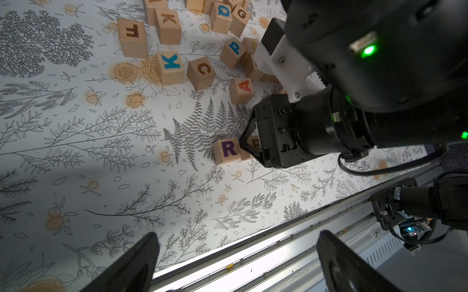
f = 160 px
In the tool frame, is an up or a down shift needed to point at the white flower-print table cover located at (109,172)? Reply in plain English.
In the tool frame, pointing straight at the white flower-print table cover located at (109,172) requires the gripper to move down.
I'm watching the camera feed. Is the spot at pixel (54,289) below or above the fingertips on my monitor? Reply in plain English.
In the frame, the spot at pixel (54,289) is below the fingertips.
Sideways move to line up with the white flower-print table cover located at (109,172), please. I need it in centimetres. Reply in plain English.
The horizontal offset in the image from the tool tip to the white flower-print table cover located at (109,172) is 14.8 centimetres to the left.
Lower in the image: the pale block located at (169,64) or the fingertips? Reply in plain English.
The fingertips are lower in the image.
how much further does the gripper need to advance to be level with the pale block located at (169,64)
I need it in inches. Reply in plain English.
The approach depth from the fingertips to the pale block located at (169,64) is about 7.0 inches.
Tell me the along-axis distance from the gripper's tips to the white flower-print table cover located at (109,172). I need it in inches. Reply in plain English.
The gripper's remaining advance to be level with the white flower-print table cover located at (109,172) is 3.8 inches.
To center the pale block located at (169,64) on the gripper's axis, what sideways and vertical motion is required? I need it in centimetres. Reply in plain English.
Aligning the claw with the pale block located at (169,64) in the gripper's own frame takes 8.9 centimetres to the left and 7.9 centimetres up.
